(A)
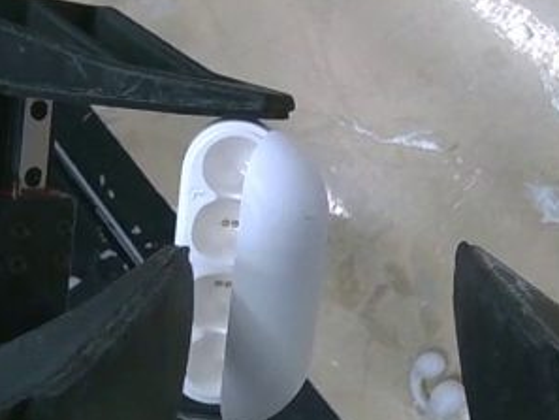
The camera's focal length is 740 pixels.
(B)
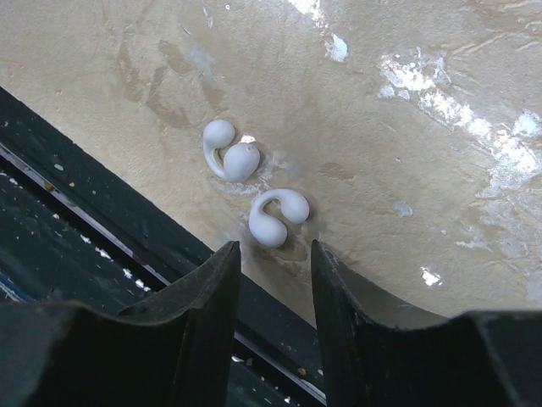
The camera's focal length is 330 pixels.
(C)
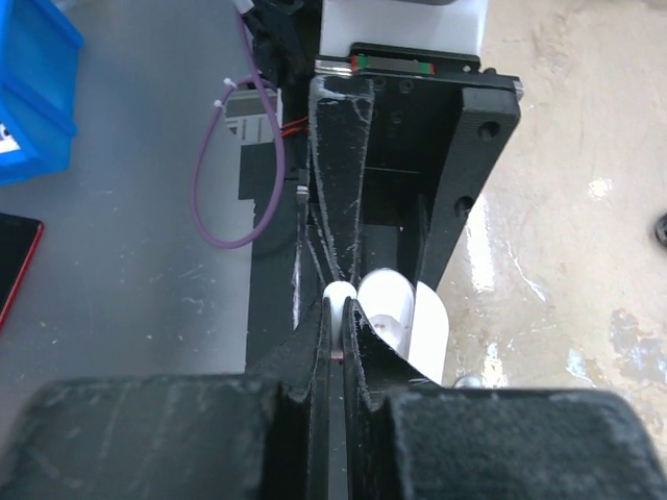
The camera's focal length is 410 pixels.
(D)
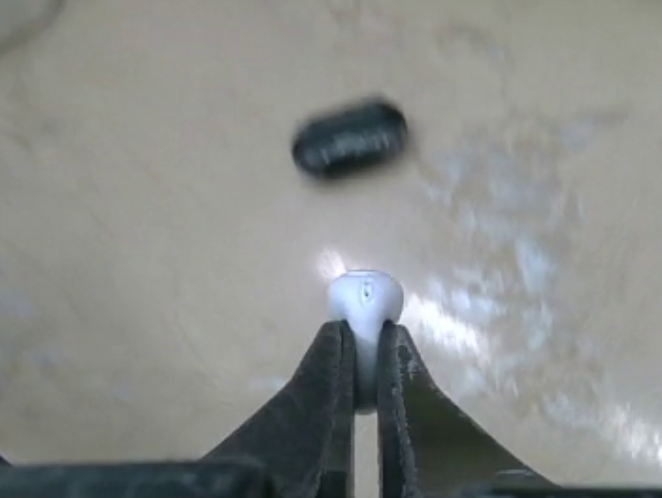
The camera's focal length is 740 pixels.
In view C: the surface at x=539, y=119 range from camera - 41.6 cm
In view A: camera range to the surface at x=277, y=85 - 39.0 cm
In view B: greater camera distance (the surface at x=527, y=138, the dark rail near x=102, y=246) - the dark rail near x=102, y=246
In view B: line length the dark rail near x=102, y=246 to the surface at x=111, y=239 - 0.6 cm
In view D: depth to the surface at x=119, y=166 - 48.7 cm
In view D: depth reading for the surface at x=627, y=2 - 40.5 cm
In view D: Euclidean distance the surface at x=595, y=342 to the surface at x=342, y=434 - 28.1 cm
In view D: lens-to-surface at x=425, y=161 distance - 41.1 cm
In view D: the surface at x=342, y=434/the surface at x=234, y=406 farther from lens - the surface at x=234, y=406
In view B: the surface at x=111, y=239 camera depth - 18.1 cm
